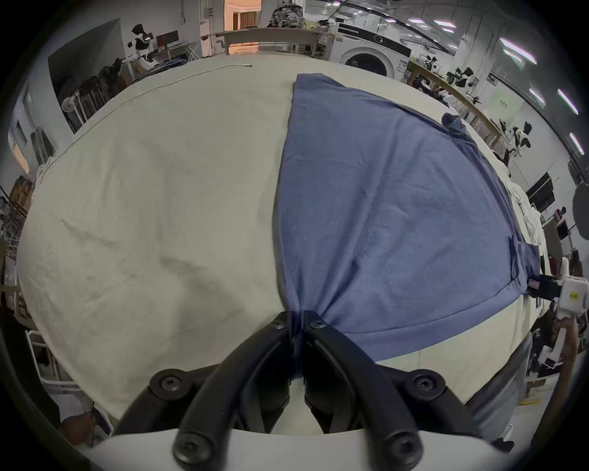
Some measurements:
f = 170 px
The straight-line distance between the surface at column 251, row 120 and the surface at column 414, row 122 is 357 mm.
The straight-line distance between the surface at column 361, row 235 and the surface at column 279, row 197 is 92 mm.
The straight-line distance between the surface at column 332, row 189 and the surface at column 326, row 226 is 45 mm.
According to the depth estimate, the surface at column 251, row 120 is 189 mm from the camera.
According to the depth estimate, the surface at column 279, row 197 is 168 mm from the camera.
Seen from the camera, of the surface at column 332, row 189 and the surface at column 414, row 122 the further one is the surface at column 414, row 122.
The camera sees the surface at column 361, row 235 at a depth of 171 mm.
